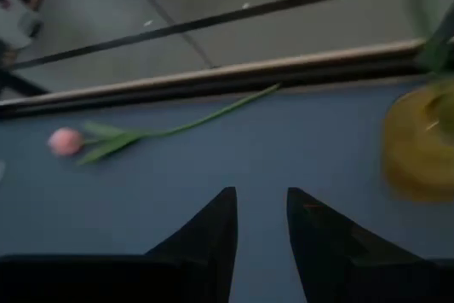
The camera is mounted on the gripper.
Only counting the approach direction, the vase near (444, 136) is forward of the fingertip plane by 1.7 in.
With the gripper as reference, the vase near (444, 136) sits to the right.
